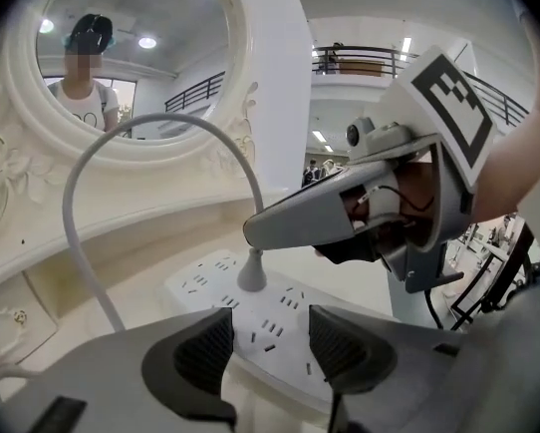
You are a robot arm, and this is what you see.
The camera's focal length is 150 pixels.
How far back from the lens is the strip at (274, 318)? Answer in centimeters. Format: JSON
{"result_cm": 9.7}
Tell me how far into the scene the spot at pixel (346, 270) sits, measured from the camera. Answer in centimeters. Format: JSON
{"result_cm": 21.9}
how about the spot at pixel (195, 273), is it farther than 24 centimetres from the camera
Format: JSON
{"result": false}
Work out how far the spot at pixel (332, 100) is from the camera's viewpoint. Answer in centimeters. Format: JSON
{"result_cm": 245.6}
